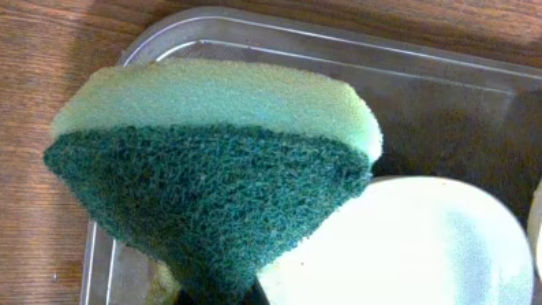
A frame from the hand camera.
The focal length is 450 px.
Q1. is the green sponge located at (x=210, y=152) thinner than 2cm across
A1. No

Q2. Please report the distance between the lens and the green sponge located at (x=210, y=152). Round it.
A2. 7cm from the camera.

